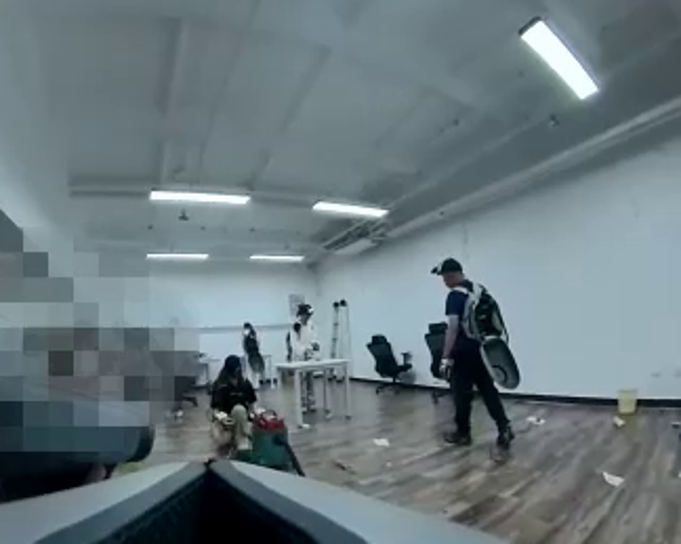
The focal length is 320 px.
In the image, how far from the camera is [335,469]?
2.338m

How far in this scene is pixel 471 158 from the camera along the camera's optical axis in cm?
411.8

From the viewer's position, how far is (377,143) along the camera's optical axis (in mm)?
4625

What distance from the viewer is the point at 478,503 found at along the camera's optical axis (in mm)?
1742

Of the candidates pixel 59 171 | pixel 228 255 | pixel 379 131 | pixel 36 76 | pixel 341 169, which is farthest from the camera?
pixel 228 255

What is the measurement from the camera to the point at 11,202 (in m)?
1.619

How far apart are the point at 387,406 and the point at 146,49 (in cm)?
520.0

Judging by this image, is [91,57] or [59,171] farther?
[59,171]

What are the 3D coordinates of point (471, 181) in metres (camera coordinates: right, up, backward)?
(1.915, 1.279, -4.801)

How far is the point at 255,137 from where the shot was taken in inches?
154.32

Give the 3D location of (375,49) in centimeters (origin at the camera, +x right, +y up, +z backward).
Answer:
(48.4, 219.8, -306.9)

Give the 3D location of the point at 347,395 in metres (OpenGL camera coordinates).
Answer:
(0.159, -1.607, -4.155)

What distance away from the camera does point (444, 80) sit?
11.907 feet

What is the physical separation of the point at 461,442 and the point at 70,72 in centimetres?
509.5

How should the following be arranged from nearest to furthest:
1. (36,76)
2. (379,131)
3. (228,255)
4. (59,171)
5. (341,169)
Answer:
(36,76)
(59,171)
(379,131)
(341,169)
(228,255)

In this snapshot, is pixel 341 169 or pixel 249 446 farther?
pixel 341 169

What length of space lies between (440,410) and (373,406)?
96.8cm

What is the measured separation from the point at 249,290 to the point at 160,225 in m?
2.182

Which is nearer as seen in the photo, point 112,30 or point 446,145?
point 112,30

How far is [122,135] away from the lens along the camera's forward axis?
3116 millimetres

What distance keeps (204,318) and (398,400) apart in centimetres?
377.1

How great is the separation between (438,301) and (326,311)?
7.732ft

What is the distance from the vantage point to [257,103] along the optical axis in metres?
3.418
